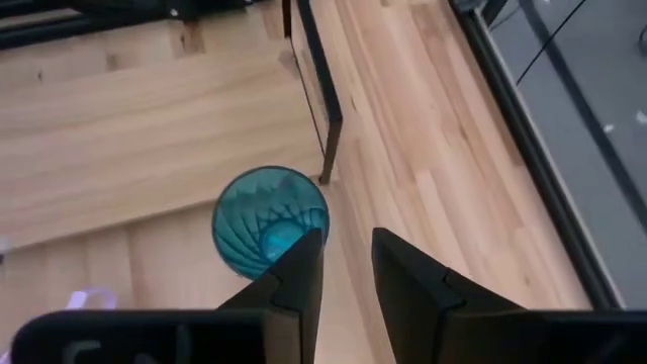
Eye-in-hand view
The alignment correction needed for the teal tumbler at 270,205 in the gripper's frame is 0.052 m left and 0.054 m down.
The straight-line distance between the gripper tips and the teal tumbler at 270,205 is 0.167 m.
